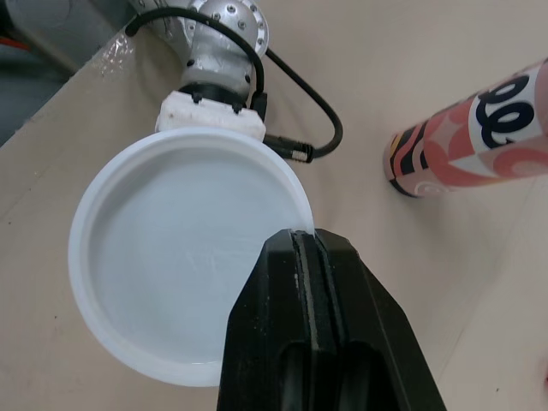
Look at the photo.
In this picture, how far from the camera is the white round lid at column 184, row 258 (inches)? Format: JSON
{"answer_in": 4.0}
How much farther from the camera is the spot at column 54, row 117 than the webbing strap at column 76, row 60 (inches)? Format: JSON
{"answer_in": null}
